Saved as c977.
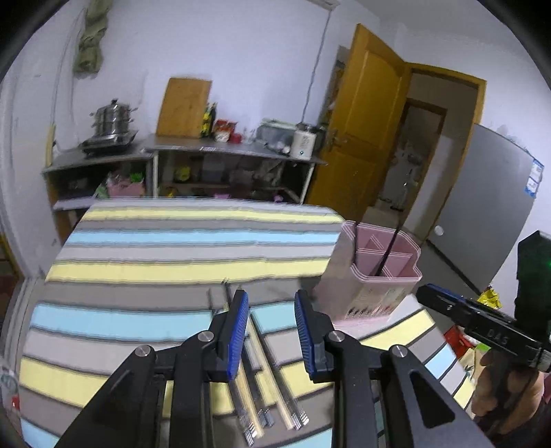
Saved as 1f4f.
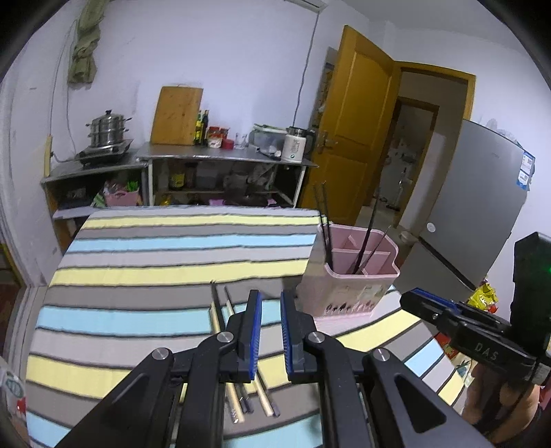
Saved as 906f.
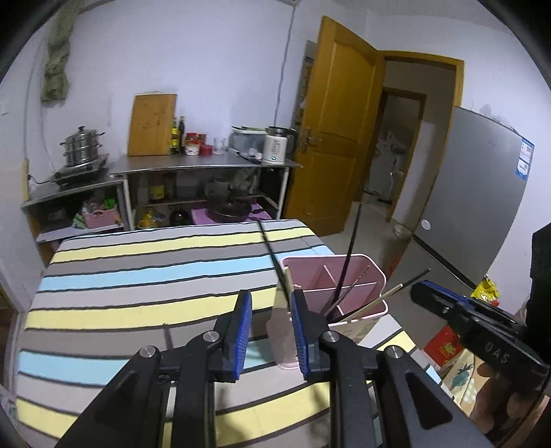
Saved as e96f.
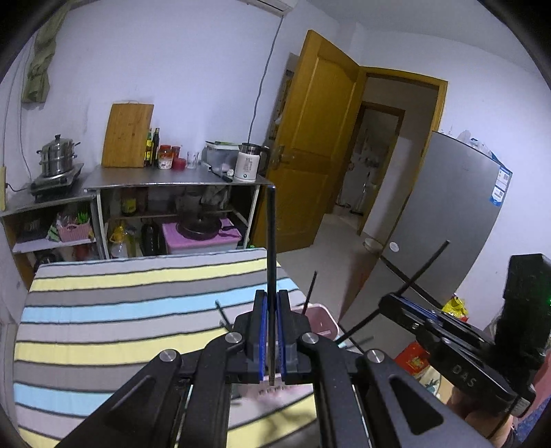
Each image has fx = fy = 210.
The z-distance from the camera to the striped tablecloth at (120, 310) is 35.4 cm.
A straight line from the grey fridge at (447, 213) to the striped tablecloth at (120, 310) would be 125.8 cm long.
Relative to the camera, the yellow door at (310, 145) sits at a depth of 154.2 cm.
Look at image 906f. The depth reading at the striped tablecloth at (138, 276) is 36.6 cm.
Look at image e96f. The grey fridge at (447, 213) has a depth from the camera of 74.9 cm.
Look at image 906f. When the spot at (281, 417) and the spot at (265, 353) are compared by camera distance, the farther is the spot at (265, 353).
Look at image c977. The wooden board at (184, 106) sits 113.6 cm from the camera.
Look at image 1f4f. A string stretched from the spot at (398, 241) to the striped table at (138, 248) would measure 285.2 cm.
